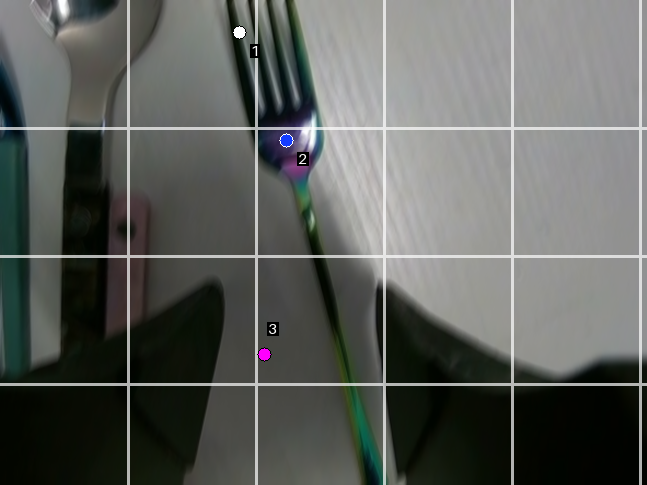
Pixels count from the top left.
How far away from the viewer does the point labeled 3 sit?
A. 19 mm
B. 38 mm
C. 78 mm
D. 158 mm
D. 158 mm

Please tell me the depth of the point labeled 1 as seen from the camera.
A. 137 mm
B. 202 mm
A. 137 mm

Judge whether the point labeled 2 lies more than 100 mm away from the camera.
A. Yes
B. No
A. Yes

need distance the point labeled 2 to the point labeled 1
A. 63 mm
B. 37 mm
B. 37 mm

